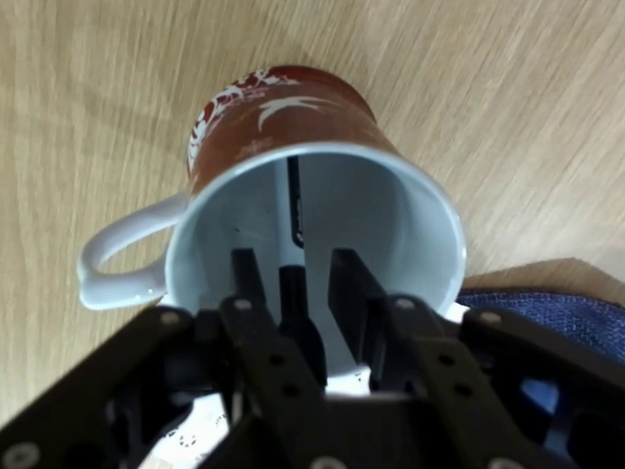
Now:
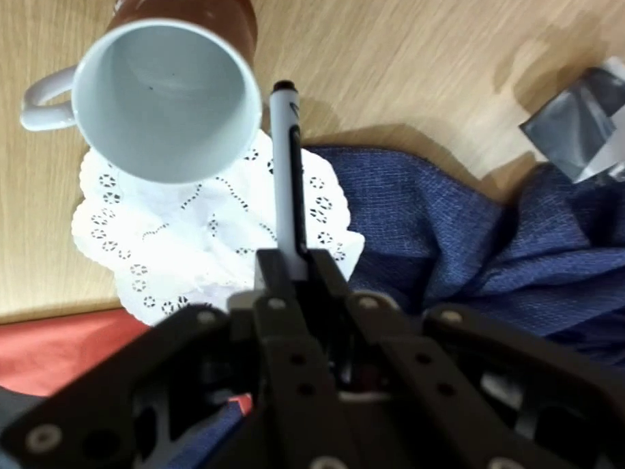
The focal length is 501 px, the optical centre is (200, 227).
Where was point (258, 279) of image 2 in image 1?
moved
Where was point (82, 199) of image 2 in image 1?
hidden
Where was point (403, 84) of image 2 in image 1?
[574, 208]
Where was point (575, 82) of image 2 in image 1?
out of view
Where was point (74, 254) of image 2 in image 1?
hidden
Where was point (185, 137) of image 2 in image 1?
hidden
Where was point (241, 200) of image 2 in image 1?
hidden
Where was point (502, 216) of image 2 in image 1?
out of view
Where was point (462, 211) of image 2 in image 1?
out of view
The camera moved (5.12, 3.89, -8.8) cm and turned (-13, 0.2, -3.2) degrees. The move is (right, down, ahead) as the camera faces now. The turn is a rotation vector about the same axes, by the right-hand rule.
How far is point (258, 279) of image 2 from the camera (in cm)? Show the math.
In image 1: it moved, so can't triangulate
Depth by eye ≈ 15.3 cm
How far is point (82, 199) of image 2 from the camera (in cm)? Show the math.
In image 1: hidden, so can't triangulate
Depth by eye ≈ 41.0 cm
